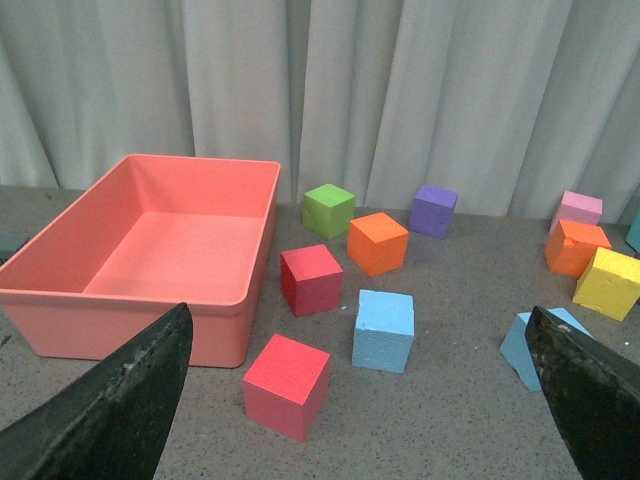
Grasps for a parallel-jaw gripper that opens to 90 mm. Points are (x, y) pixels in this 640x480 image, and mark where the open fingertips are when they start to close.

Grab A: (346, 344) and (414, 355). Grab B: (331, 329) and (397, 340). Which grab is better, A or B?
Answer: A

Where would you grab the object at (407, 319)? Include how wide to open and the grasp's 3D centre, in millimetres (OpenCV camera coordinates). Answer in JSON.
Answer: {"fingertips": [[346, 325], [418, 336]], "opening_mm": 79, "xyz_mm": [69, 94, 440]}

